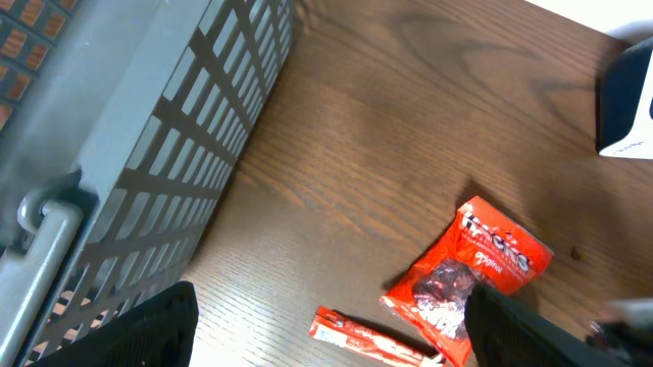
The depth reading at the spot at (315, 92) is 40 cm.
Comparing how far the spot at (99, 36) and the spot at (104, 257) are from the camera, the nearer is the spot at (104, 257).
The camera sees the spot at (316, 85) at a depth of 40 cm.
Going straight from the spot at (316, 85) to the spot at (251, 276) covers 24 cm.
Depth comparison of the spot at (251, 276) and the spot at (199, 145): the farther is the spot at (251, 276).
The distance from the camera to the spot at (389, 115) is 39 cm.
